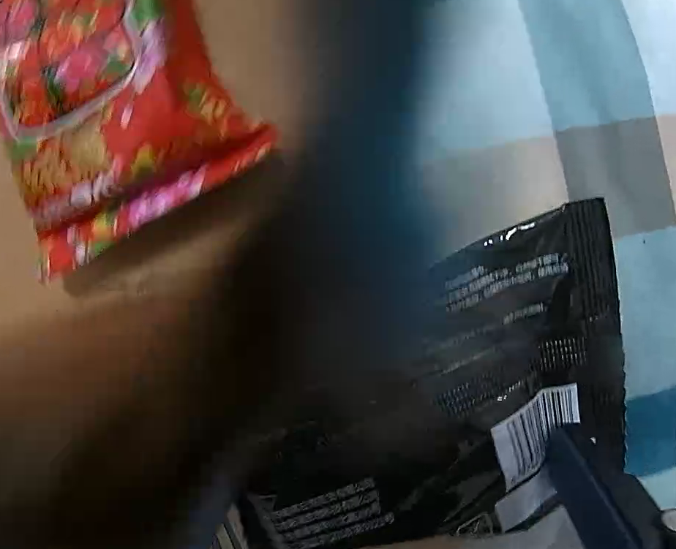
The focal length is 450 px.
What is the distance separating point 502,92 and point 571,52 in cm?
2.2

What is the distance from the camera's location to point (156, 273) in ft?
0.380

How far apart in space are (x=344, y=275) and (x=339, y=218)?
0.53 inches

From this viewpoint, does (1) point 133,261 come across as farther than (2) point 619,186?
Yes

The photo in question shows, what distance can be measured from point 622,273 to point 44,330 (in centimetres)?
16.9

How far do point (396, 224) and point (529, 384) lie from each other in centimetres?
4.9

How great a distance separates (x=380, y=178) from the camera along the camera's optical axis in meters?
0.104

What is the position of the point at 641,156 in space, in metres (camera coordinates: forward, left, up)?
(0.089, -0.072, 0.030)

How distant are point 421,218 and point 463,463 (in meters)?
0.058

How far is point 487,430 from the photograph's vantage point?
9.5 centimetres

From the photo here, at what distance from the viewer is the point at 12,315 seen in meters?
0.128

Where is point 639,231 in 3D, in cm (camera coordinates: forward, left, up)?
(8.9, -7.1, 1.2)

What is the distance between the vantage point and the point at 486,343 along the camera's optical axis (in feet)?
0.321

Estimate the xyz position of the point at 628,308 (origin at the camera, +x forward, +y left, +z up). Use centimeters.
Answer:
(9.2, -6.9, -0.7)

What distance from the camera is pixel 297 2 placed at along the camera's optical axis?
10.4 cm

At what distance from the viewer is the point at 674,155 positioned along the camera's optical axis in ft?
0.285

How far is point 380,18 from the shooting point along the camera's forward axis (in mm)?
102

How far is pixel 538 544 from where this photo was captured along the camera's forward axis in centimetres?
10.1

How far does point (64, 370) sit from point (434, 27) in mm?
146

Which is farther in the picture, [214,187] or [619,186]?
[214,187]
